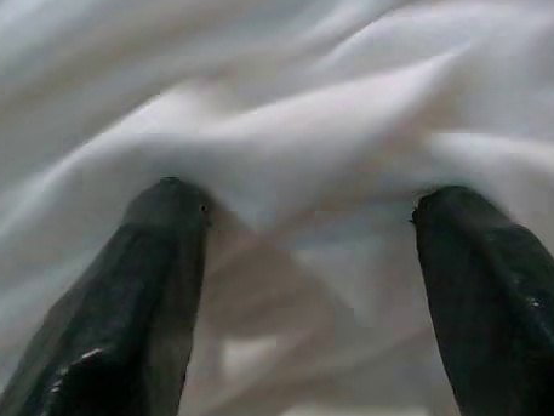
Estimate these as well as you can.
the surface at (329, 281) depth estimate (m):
0.108
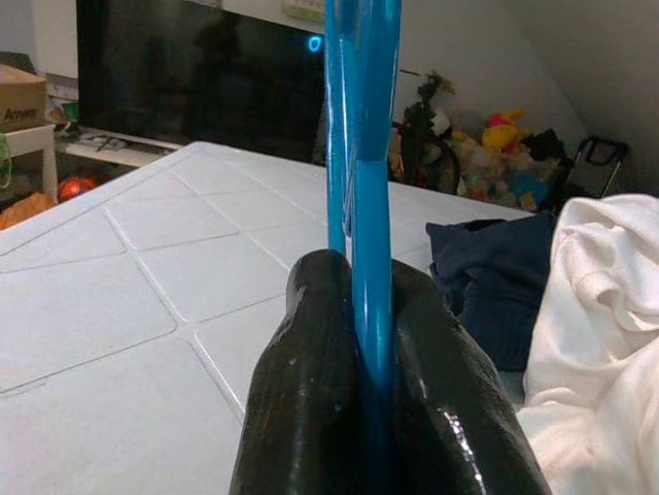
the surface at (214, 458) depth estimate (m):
0.180
